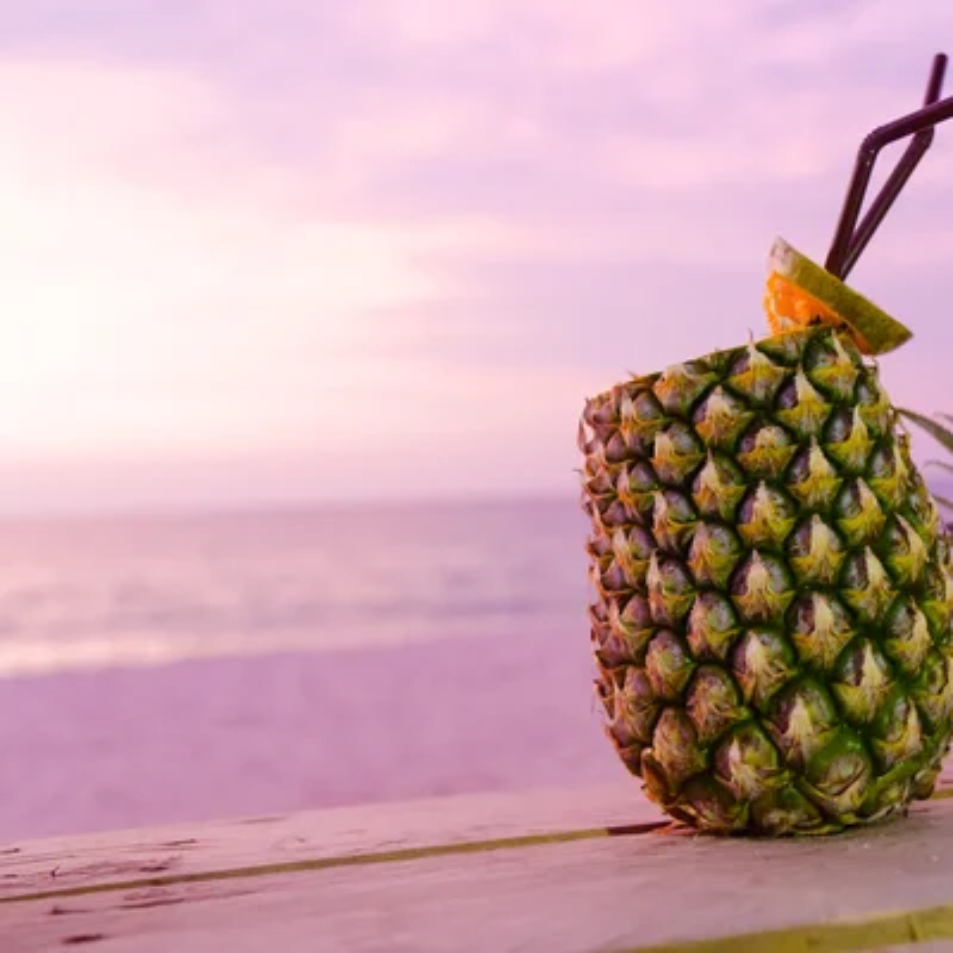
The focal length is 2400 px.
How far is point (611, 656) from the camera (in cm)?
75.1
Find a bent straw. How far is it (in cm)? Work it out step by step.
Position in the image: (897, 175)
Endpoints: (844, 277), (947, 55)
Span in the image = sqrt((947 - 844)**2 + (277 - 55)**2) = 245 px
Real span ~ 8.0 cm
Depth = focal length * real span / span in the image = 2400 * 8.0 / 245 = 78.4 cm
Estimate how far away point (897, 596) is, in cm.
73.4
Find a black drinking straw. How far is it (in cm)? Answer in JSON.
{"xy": [908, 160], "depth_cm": 78.1}
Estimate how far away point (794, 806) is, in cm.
72.9
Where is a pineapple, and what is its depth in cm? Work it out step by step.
Position in the image: (770, 577)
Endpoints: (775, 248), (789, 830)
Span in the image = sqrt((789 - 775)**2 + (830 - 248)**2) = 582 px
Real span ~ 17.7 cm
Depth = focal length * real span / span in the image = 2400 * 17.7 / 582 = 73.0 cm
